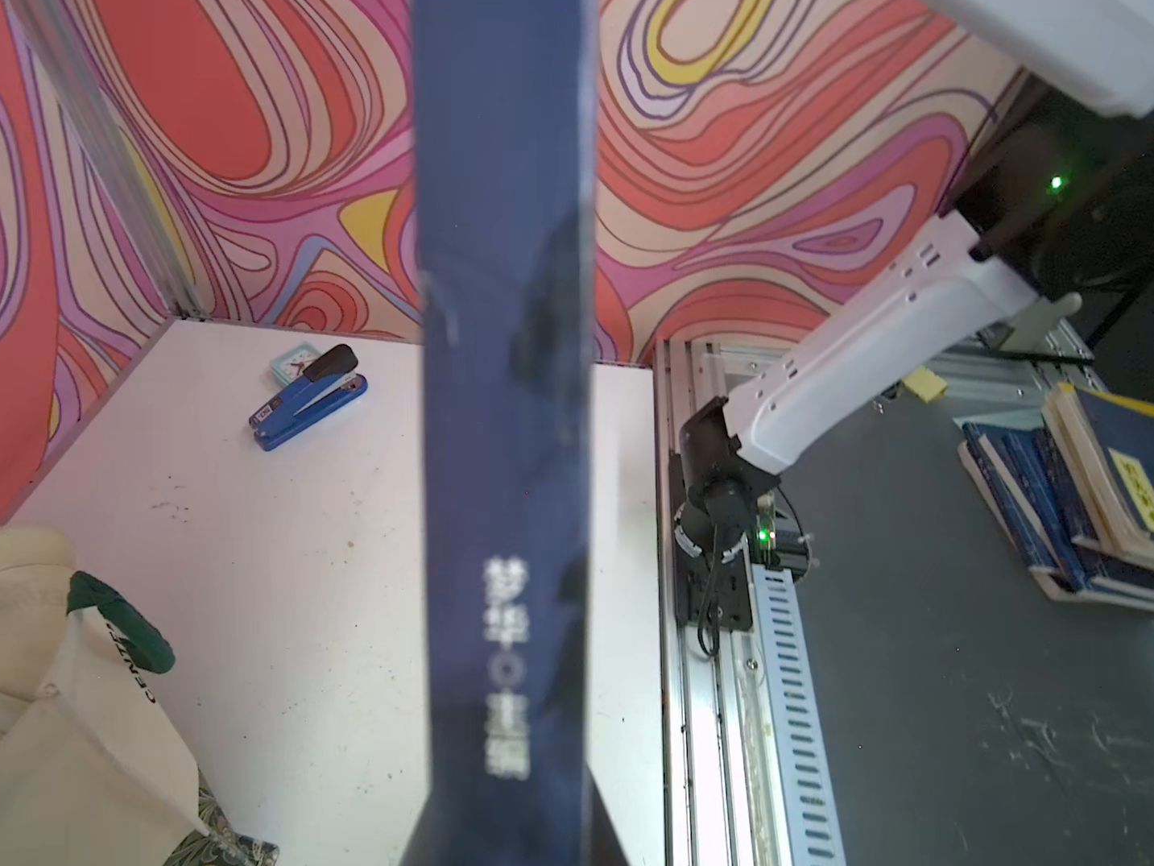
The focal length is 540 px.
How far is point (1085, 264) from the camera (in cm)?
29.4
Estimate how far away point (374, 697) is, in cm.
47.6
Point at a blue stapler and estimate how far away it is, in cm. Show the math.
Position in the image: (317, 393)
Opposite edges: (254, 433), (356, 365)
Size in the image = √((356 - 254)² + (433 - 365)²) = 123 px
Real size ≈ 14.2 cm
Distance from the camera = focal length × real size / size in the image = 540 × 14.2 / 123 = 62.3 cm
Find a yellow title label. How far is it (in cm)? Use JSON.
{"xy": [1127, 464], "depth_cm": 50.6}
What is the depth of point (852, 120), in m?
0.546
